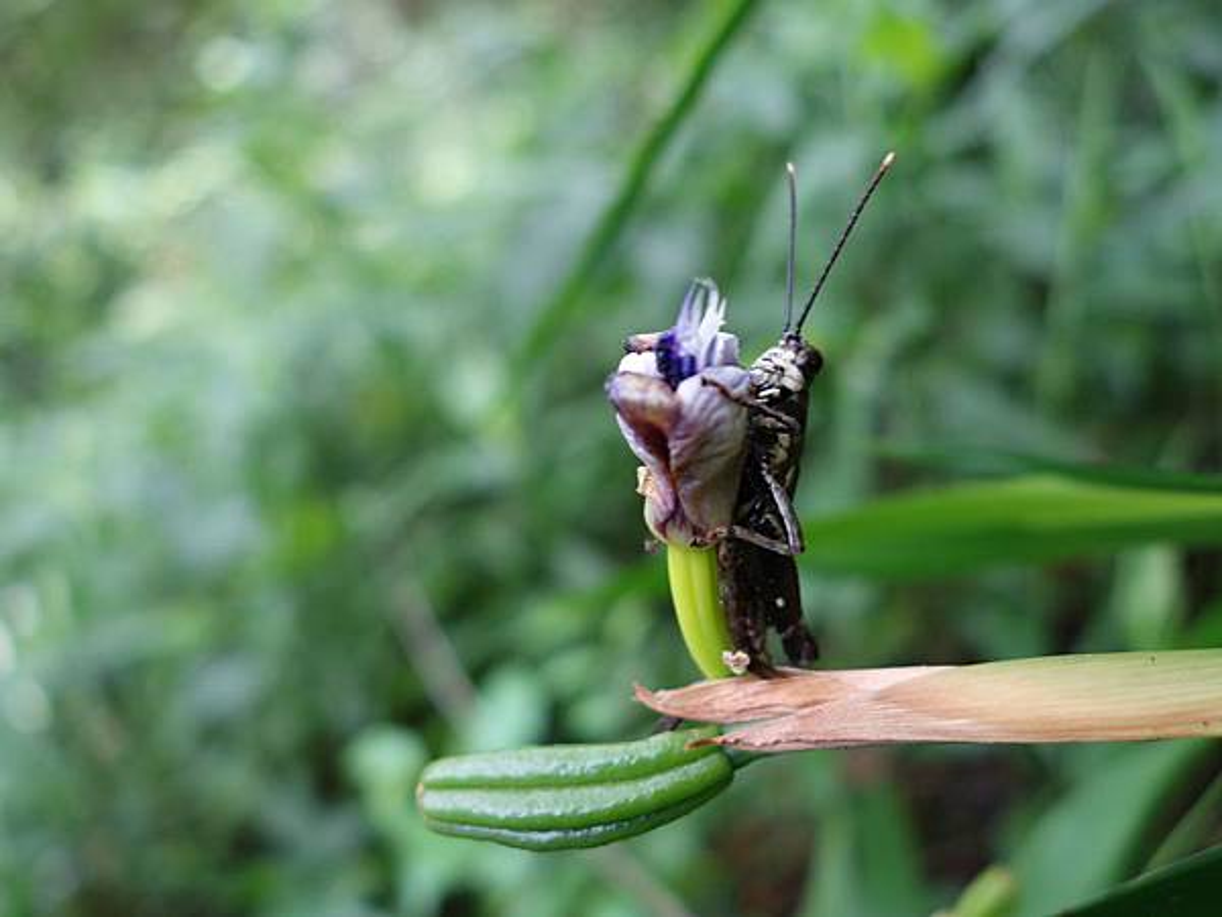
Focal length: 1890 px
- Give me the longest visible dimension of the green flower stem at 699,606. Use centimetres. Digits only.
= 1.2
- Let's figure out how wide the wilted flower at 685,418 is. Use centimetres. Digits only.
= 1.1
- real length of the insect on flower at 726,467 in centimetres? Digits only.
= 4.7
